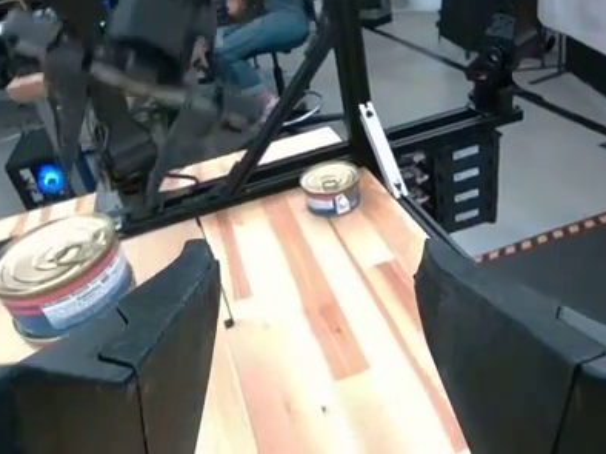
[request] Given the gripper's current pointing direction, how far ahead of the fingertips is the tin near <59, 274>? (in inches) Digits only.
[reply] 6.7
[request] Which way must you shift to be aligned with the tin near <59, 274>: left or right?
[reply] left
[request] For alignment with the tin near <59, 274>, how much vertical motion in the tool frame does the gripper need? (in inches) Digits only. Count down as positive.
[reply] 4.0
